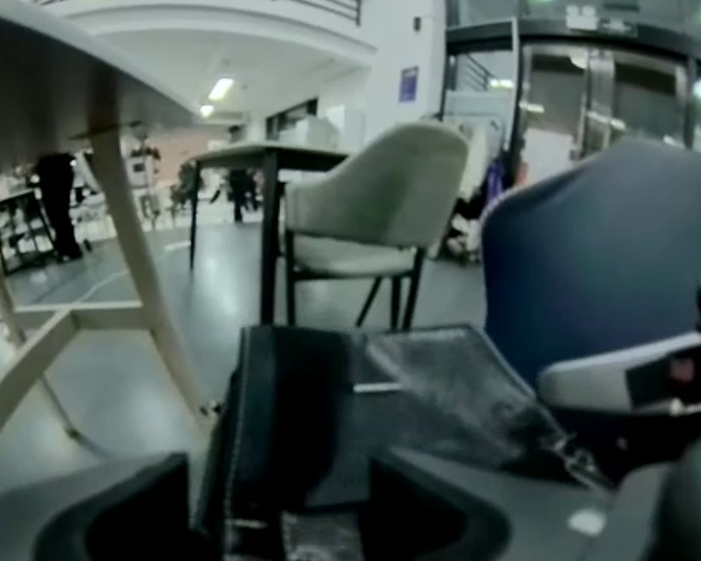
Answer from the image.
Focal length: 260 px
deeper object, the surface at (256, 251) vs the surface at (364, 133): the surface at (364, 133)
estimated 3D distance, the surface at (420, 289) to the surface at (430, 312): 36.7 cm
pale chair position in the image: (370, 208)
